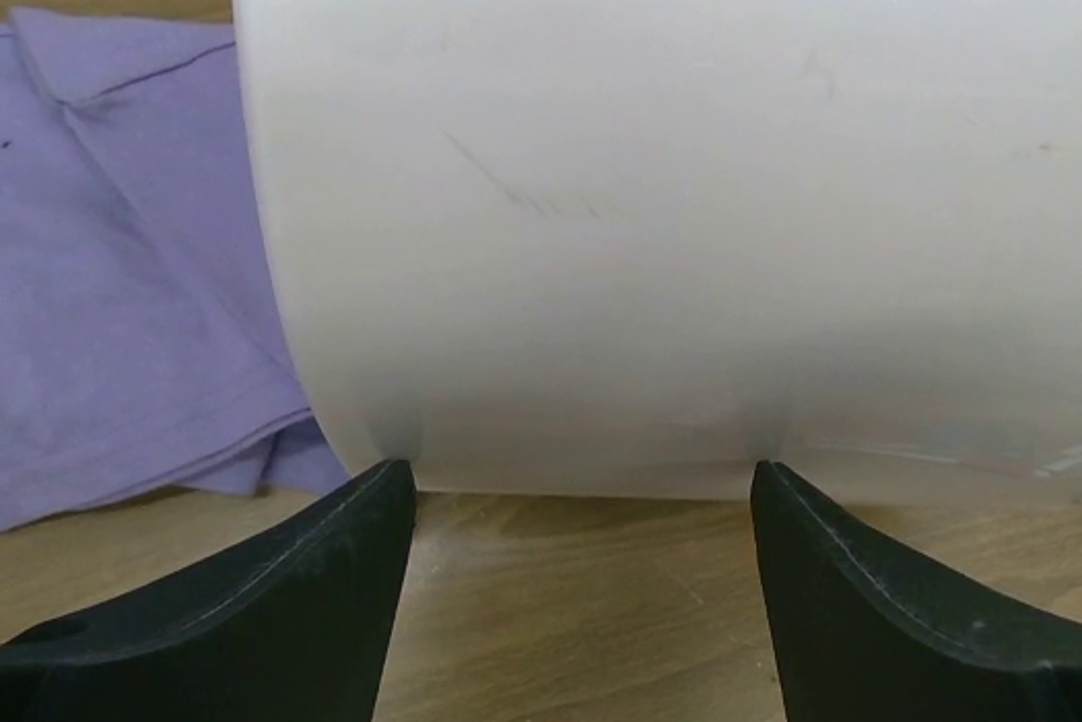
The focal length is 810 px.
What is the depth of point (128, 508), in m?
0.28
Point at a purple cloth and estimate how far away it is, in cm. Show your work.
Position in the image: (122, 370)
Endpoints: (90, 19), (147, 490)
Size in pixels = √((147 − 90)² + (490 − 19)²) = 474 px
Actual size ≈ 16.7 cm
Distance from the camera = focal length × actual size ÷ size in pixels = 810 × 16.7 ÷ 474 = 28.5 cm
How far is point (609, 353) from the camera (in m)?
0.12
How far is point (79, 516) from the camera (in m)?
0.28
